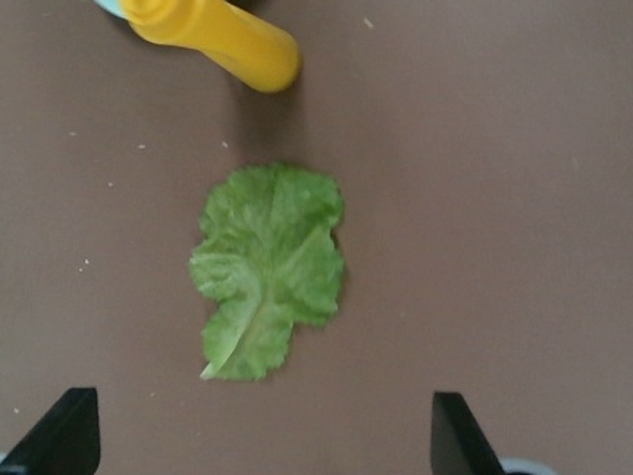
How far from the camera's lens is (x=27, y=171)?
49.1 centimetres

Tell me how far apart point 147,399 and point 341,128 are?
0.845ft

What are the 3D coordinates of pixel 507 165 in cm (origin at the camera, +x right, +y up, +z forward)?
(11.9, 4.5, 35.4)

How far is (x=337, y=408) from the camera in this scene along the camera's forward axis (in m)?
0.396

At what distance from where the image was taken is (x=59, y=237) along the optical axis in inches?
18.86

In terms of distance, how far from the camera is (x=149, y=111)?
0.446m

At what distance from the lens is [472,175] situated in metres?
0.361

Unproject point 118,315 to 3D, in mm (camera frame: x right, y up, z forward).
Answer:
(-159, -62, 459)

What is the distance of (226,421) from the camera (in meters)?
0.426

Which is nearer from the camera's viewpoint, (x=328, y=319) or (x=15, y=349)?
(x=328, y=319)

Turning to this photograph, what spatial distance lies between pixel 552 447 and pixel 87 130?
41.4cm

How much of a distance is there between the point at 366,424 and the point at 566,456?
123 mm

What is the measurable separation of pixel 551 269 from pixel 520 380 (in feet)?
0.230

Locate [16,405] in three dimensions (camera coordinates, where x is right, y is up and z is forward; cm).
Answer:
(-26.0, -14.5, 49.8)

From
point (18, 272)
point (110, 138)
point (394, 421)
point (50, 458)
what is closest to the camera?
point (50, 458)

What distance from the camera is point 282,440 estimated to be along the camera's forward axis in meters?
0.411

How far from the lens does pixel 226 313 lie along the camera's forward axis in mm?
403

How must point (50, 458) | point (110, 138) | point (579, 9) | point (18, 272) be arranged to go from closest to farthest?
point (50, 458) < point (579, 9) < point (110, 138) < point (18, 272)

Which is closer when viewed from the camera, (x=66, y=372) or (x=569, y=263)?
(x=569, y=263)

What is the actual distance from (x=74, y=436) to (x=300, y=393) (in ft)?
0.920

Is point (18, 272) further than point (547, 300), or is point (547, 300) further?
point (18, 272)

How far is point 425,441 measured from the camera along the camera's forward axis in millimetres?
376

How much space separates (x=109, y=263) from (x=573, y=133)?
1.165 ft
